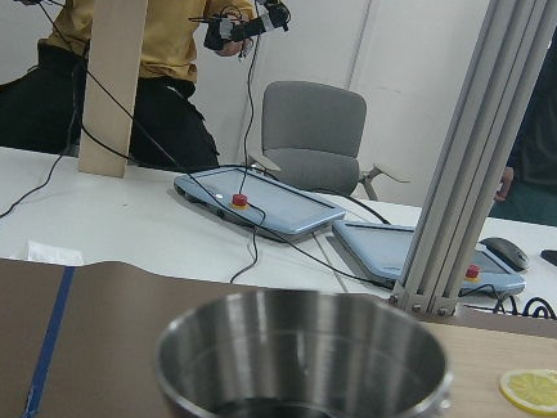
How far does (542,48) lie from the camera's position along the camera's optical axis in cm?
59.9

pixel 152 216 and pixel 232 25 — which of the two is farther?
pixel 232 25

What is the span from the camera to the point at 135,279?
61.2cm

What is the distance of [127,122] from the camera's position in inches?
46.04

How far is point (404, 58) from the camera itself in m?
2.601

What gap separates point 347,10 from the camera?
8.111 feet

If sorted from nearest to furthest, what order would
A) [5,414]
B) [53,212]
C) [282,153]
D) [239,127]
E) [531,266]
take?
[5,414]
[53,212]
[531,266]
[282,153]
[239,127]

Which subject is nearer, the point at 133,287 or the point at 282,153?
the point at 133,287

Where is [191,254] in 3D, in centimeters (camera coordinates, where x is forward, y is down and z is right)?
(94.5, 7.2, -13.9)

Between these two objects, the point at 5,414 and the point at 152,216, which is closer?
the point at 5,414

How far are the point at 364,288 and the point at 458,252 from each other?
0.321 metres

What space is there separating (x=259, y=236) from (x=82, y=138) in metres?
0.409

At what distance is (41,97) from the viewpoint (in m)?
1.360

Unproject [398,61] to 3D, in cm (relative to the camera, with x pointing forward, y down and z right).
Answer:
(259.8, -63.3, 50.9)

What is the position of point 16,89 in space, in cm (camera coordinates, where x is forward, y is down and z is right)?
(138.3, -28.5, -62.3)

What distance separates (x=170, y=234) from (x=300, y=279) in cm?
23.1

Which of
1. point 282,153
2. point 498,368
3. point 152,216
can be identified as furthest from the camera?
point 282,153

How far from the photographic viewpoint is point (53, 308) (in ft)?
1.771

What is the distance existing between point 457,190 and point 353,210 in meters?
0.647

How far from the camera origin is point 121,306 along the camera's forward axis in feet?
1.847

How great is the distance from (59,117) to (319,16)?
1.412 metres

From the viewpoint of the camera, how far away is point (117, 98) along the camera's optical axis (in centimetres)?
114.9

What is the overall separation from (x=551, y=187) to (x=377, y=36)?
3.452 ft
